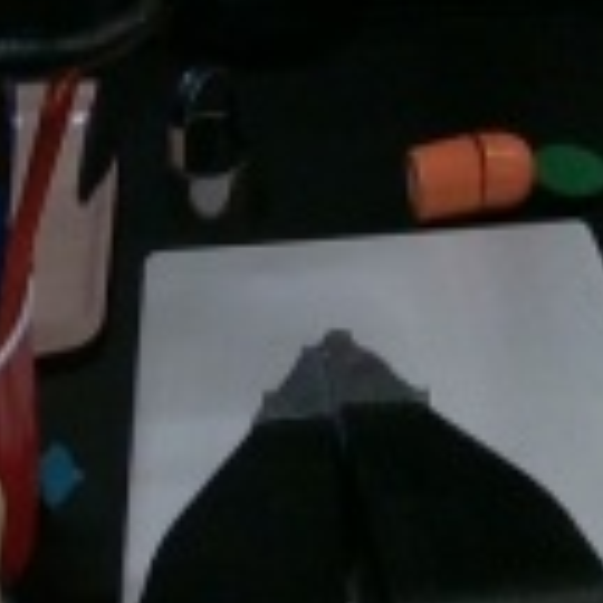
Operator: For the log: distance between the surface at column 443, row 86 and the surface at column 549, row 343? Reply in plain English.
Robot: distance from the surface at column 443, row 86 to the surface at column 549, row 343 is roughly 9.0 inches
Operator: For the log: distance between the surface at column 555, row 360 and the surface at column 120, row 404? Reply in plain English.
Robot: distance from the surface at column 555, row 360 to the surface at column 120, row 404 is roughly 9.0 inches
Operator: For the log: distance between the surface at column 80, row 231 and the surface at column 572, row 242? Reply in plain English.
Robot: distance from the surface at column 80, row 231 to the surface at column 572, row 242 is roughly 11.8 inches
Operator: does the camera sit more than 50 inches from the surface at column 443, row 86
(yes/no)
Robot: No.
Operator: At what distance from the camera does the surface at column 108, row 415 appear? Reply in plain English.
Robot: By my estimate, the surface at column 108, row 415 is 17.5 inches from the camera.
